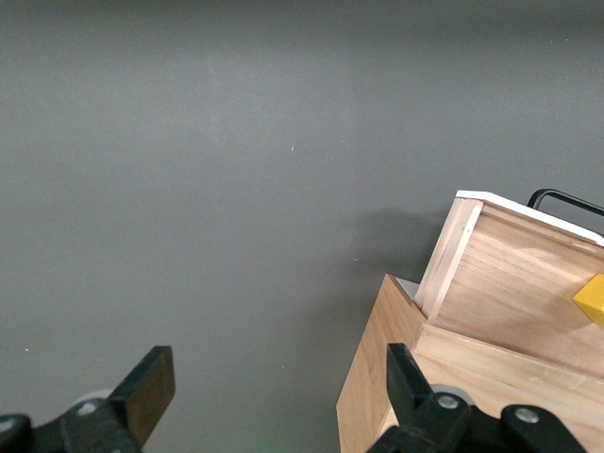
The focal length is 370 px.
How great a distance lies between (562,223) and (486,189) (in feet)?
0.643

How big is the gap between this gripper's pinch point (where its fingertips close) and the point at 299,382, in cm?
52.4

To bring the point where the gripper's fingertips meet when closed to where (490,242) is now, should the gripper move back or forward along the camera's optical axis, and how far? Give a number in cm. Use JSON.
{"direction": "forward", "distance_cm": 29.2}

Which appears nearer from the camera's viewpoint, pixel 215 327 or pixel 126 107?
pixel 126 107

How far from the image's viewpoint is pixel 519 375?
1.324 ft

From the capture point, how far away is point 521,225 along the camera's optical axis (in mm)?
426

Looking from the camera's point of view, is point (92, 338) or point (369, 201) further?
point (92, 338)

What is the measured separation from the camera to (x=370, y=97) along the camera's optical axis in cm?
55.7

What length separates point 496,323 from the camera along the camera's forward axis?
47.8 cm

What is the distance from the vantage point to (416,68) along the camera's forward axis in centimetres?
54.7

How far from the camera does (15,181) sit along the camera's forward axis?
0.593 meters

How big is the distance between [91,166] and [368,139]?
446mm

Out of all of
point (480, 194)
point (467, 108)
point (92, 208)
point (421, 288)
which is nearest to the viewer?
point (480, 194)

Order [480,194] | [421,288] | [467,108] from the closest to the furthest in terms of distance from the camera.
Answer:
1. [480,194]
2. [421,288]
3. [467,108]

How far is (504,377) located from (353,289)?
26.0cm

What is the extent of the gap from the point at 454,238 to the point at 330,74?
0.306m

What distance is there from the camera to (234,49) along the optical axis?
0.549 m

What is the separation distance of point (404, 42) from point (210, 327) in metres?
0.553

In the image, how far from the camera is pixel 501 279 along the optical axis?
467 millimetres

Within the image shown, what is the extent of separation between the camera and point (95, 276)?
619 millimetres

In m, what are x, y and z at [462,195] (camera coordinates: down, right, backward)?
(-0.043, 0.194, -0.448)

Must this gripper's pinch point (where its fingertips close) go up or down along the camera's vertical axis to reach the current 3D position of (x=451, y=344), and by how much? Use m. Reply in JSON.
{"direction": "down", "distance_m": 0.063}

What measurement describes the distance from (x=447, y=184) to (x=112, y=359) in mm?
647

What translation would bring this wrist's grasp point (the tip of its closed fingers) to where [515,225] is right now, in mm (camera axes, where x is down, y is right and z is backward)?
(-69, 262, -269)

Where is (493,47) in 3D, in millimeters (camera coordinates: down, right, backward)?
(-272, 280, -539)

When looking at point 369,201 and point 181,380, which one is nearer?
point 369,201

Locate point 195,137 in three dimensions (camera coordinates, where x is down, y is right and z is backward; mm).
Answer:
(-146, -171, -573)
